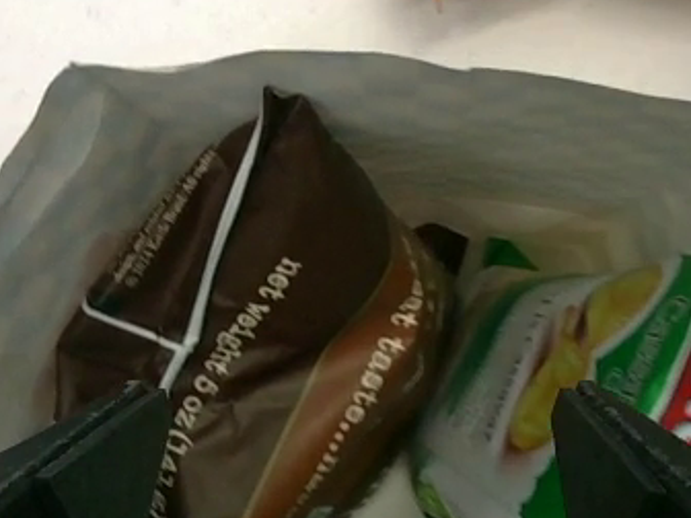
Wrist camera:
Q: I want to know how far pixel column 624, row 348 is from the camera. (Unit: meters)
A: Around 0.211 m.
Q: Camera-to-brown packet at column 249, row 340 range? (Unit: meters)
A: Estimated at 0.222 m.
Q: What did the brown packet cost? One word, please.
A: Unknown
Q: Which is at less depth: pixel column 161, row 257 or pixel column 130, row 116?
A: Pixel column 130, row 116 is closer to the camera.
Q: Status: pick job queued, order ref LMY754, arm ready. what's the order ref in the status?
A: The order ref is LMY754.
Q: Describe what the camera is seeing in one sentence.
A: A wrist or gripper camera looks down into an open pale grey bag or liner holding a dark brown packet and a green, white and red packet, with two dark gripper fingers at the bottom corners.
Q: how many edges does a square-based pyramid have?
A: A square-based pyramid has 8 edges.
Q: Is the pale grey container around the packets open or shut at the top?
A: It's open at the top.
